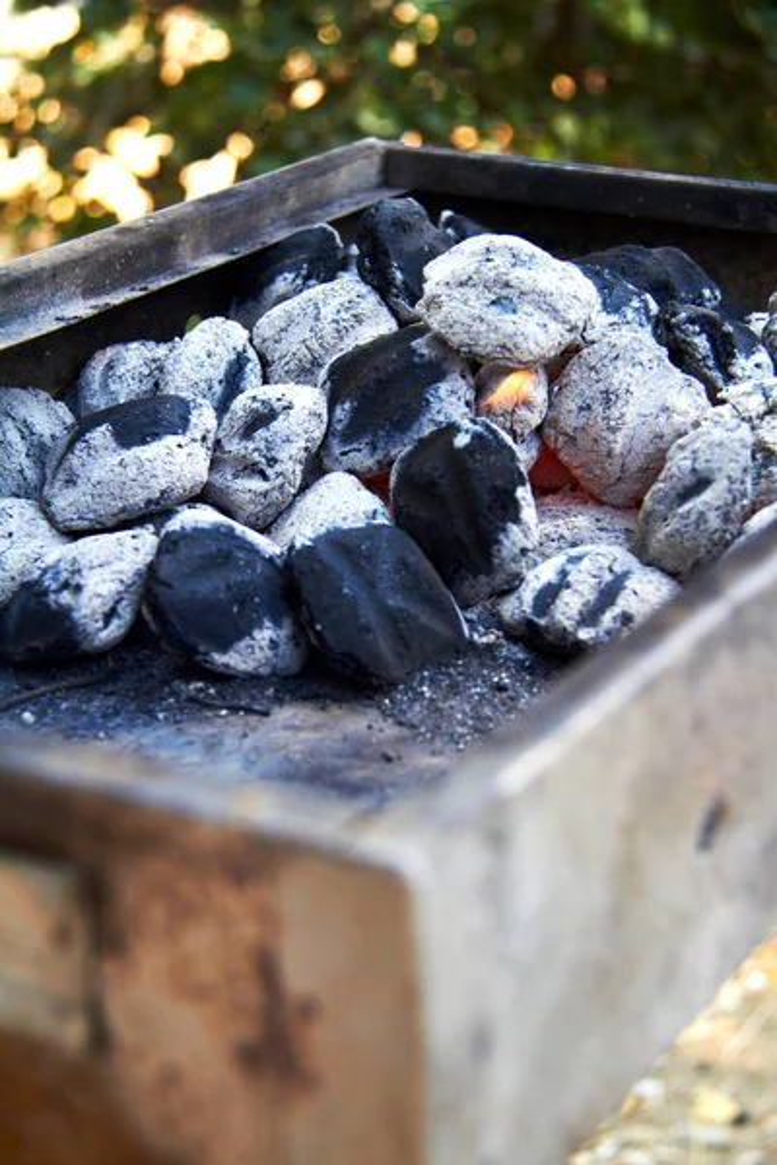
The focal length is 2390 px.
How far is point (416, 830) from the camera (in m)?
0.503
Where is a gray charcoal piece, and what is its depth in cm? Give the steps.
Position in the image: (583, 599)
Edge pixels: (500, 618), (673, 579)
Size in the image = sqrt((673 - 500)**2 + (618 - 579)**2) = 177 px
True size ~ 5.6 cm
Depth = focal length * true size / size in the image = 2390 * 5.6 / 177 = 75.6 cm
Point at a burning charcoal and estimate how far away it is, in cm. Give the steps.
Position in the image: (467, 507)
Edge pixels: (443, 426), (494, 593)
Size in the image = sqrt((494 - 443)**2 + (593 - 426)**2) = 175 px
True size ~ 5.6 cm
Depth = focal length * true size / size in the image = 2390 * 5.6 / 175 = 76.5 cm
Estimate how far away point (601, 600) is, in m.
0.748
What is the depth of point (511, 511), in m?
0.770
